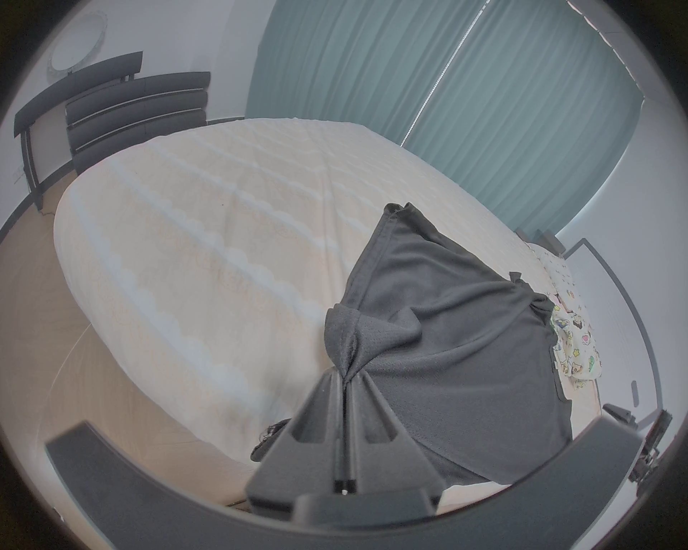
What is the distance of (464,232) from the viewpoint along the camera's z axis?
42.9 cm

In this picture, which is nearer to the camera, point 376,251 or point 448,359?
point 448,359

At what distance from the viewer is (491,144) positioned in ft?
3.31

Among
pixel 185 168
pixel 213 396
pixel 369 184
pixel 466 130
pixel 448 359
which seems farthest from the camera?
pixel 466 130

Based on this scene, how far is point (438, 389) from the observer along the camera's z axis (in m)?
0.14

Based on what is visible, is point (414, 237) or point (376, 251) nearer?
point (376, 251)

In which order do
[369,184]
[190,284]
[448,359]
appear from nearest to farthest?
[190,284]
[448,359]
[369,184]

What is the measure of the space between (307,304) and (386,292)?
81 millimetres

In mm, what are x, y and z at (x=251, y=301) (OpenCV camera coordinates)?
(-69, 20, 131)

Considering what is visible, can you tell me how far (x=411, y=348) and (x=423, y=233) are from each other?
202mm

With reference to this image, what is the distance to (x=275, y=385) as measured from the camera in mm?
106

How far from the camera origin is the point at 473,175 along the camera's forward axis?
1223mm

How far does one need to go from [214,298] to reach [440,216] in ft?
1.56

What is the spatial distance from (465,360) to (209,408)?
230 mm

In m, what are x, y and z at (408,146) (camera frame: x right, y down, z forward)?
(0.526, -1.038, 1.274)

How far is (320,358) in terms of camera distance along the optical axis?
0.420ft

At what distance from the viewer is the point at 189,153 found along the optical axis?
0.21 m

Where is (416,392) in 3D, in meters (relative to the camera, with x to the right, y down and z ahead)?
(0.059, 0.094, 0.128)

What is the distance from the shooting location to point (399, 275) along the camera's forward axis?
210mm

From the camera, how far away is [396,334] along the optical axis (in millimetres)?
138

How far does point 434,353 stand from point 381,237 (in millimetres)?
154

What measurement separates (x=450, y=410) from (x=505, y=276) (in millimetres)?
440

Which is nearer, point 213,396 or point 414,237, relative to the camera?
point 213,396
